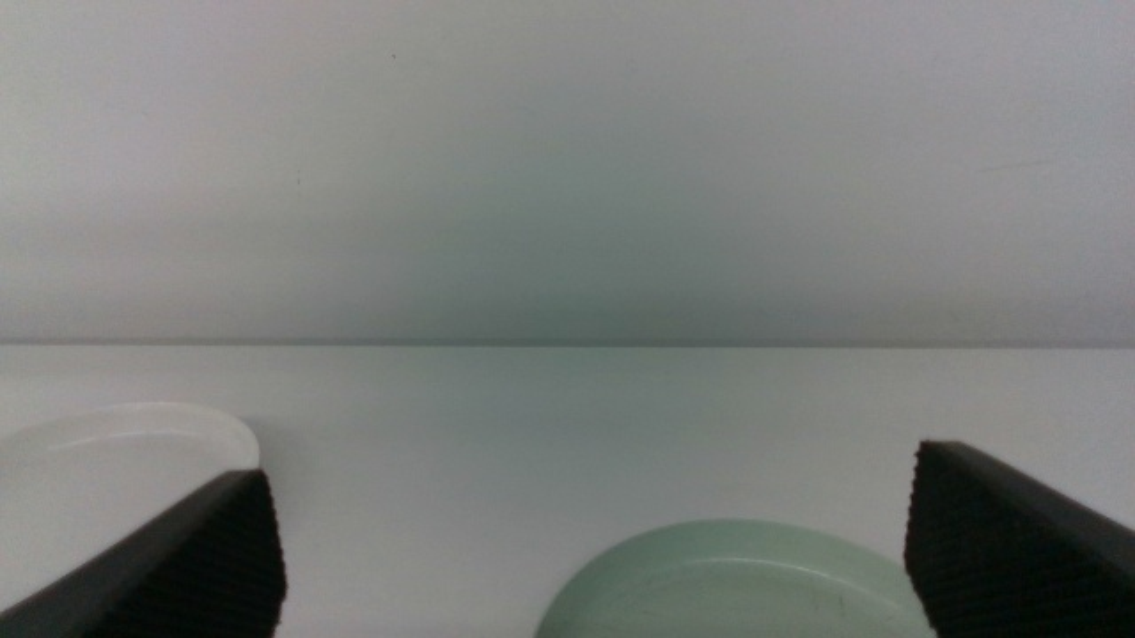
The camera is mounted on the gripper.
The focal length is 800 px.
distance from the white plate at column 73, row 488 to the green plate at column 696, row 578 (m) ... 0.342
